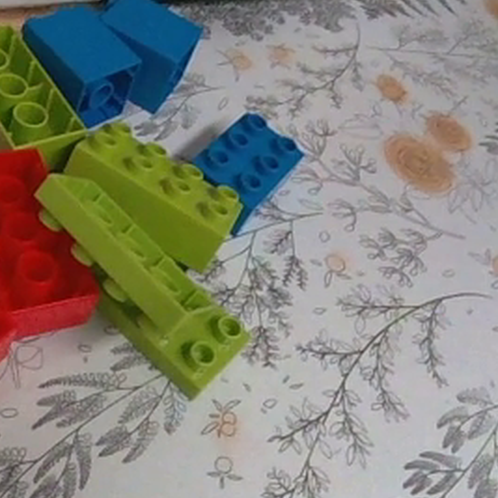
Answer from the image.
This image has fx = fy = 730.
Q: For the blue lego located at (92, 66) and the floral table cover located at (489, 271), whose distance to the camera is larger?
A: floral table cover
